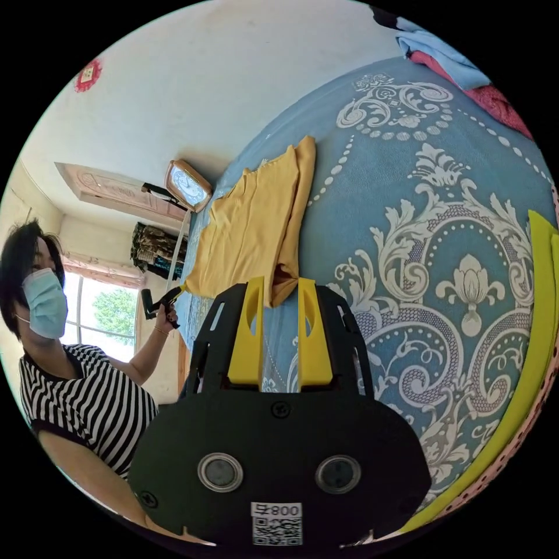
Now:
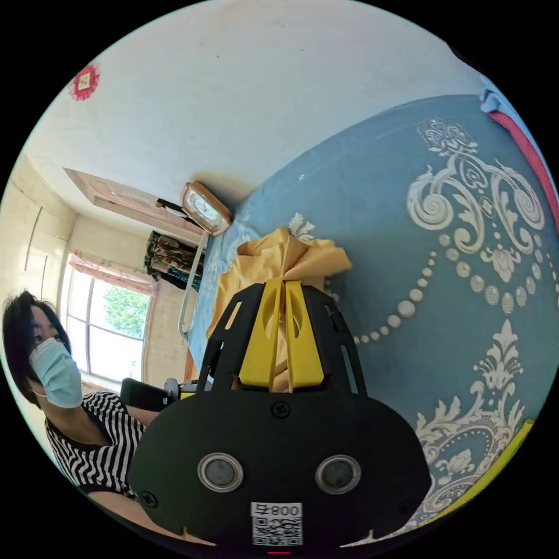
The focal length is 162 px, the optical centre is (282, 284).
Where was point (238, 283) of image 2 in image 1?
[214, 229]
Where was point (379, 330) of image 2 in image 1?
[321, 190]
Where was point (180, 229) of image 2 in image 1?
[164, 217]
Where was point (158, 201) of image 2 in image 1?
[144, 185]
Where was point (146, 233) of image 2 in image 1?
[131, 227]
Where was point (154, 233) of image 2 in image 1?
[138, 225]
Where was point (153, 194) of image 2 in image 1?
[139, 178]
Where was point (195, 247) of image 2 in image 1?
[178, 233]
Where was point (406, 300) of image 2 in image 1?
[337, 164]
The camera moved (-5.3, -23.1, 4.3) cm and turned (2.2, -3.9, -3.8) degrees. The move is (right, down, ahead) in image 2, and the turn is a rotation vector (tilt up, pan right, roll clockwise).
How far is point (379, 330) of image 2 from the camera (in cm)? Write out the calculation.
In image 1: (321, 190)
Lens distortion: too large to triangulate
Depth ≈ 22.6 cm
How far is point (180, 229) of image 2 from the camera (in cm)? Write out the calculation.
In image 1: (164, 217)
Lens distortion: too large to triangulate
Depth ≈ 224.4 cm
